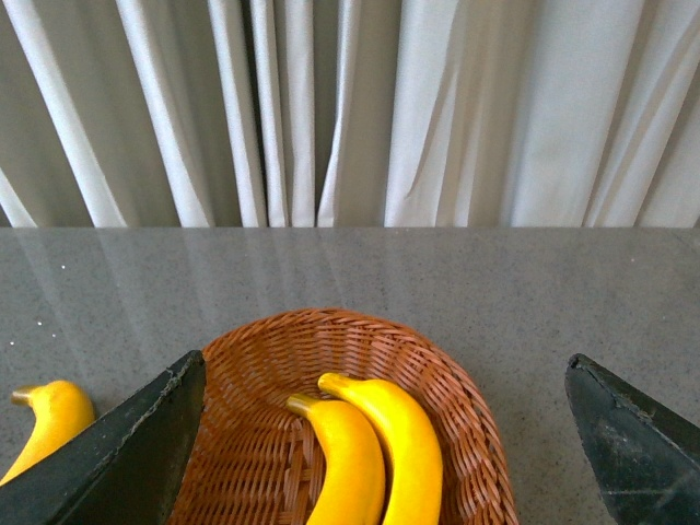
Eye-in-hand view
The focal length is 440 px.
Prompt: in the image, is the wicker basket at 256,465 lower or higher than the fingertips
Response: In the image, the wicker basket at 256,465 appears lower than the fingertips.

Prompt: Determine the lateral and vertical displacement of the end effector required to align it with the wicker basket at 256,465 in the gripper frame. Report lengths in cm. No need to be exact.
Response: It's 8cm to the left and 21cm down.

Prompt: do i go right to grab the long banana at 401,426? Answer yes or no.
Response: yes

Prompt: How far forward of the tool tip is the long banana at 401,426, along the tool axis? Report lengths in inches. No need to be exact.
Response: Something like 5in.

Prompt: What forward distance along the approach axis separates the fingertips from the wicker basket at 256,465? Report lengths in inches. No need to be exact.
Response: 5in along the approach axis.

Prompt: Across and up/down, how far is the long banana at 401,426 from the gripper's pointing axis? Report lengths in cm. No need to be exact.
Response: You'd move 3cm to the right and 17cm down.

